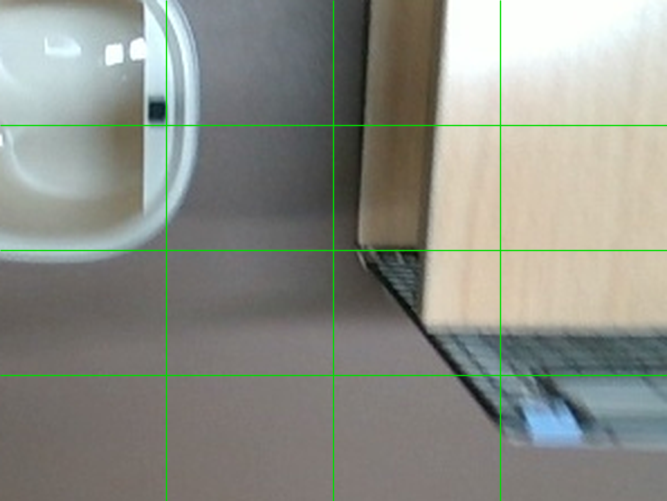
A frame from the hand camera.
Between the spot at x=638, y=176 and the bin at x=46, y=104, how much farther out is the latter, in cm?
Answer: About 11.1 centimeters.
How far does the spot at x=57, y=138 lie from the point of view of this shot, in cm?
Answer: About 48.2 centimeters.
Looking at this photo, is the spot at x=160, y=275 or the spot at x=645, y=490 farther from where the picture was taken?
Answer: The spot at x=645, y=490.
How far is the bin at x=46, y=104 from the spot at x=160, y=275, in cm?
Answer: About 12.1 centimeters.
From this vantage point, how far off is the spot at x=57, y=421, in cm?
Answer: About 52.3 centimeters.
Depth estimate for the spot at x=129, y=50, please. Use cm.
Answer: About 47.8 centimeters.
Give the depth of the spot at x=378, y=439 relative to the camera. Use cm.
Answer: About 55.9 centimeters.
